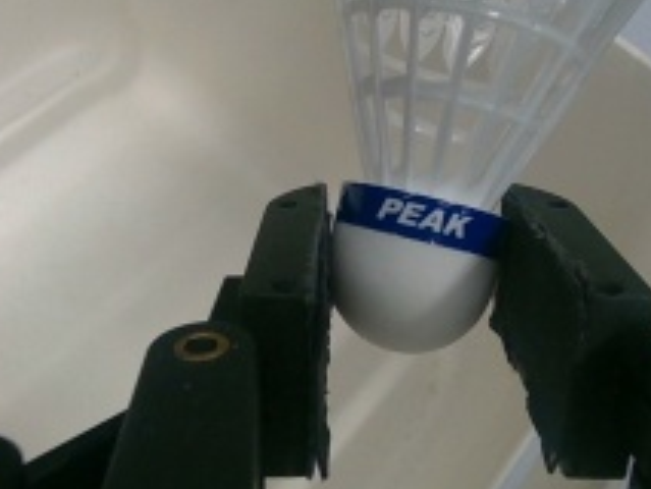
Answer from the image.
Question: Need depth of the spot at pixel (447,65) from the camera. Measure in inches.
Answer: The spot at pixel (447,65) sits about 3.2 inches away.

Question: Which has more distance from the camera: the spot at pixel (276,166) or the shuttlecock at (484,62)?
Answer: My answer is the spot at pixel (276,166).

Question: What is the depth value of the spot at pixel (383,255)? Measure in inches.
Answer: Roughly 3.5 inches.

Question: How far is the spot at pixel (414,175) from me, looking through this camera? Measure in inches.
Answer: It's about 3.4 inches away.

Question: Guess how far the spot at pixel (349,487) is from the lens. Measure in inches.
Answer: That's 9.1 inches.

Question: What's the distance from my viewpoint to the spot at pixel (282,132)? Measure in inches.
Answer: The depth is 10.3 inches.

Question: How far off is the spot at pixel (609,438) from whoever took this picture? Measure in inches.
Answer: Depth: 3.0 inches.

